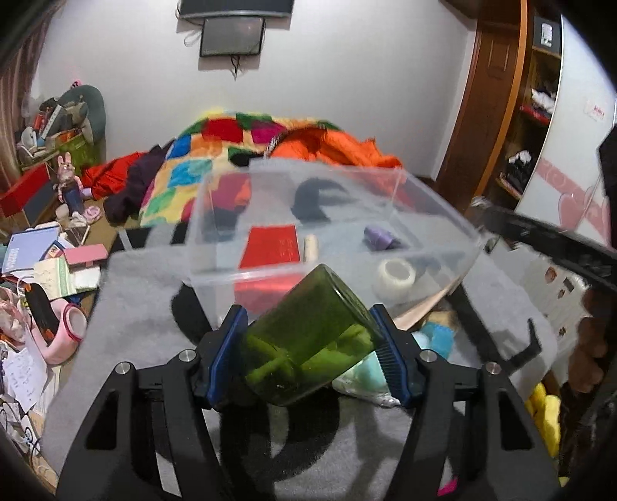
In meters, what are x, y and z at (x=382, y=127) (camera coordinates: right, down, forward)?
(0.645, -1.066, 1.819)

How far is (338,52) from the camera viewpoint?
1.281 metres

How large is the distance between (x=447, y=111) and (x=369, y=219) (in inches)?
93.45

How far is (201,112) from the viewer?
1348 millimetres

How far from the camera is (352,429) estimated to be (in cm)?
12.2

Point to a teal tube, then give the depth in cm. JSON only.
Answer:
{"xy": [436, 335], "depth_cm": 14.7}

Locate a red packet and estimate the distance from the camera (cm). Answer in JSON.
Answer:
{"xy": [272, 247], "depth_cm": 23.9}

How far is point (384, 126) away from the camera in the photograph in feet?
5.953

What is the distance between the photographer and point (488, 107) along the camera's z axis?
4.439ft

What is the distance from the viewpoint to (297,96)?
1477mm

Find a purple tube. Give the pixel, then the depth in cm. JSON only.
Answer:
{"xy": [380, 237], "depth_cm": 26.4}

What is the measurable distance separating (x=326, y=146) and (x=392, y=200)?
0.293m

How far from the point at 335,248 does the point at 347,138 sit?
41.0 cm

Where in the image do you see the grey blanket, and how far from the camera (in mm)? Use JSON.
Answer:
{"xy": [135, 293], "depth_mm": 183}

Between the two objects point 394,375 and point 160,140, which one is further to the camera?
point 160,140

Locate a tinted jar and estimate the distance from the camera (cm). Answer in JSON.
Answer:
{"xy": [309, 339], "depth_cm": 7.6}

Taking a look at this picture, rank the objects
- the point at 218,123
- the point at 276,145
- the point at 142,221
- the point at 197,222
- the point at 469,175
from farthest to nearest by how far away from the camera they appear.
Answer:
the point at 469,175, the point at 218,123, the point at 276,145, the point at 142,221, the point at 197,222

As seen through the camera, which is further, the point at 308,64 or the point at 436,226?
the point at 308,64

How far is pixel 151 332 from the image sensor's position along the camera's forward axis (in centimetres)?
15.7

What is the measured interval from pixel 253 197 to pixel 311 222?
8.4cm

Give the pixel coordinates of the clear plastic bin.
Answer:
[336,216]

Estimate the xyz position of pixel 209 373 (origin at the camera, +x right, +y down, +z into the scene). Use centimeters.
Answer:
(-3.3, 4.2, 6.6)

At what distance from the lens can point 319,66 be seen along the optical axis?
4.389ft
